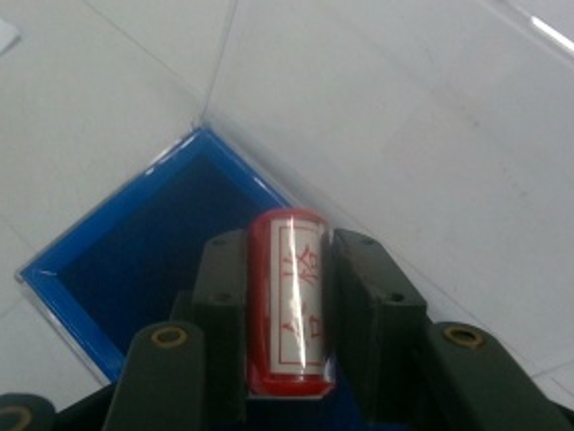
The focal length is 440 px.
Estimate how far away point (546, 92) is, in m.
0.191
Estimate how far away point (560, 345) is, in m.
0.160
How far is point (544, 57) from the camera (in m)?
0.196
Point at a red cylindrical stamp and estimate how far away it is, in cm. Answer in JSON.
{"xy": [290, 371], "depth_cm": 8.4}
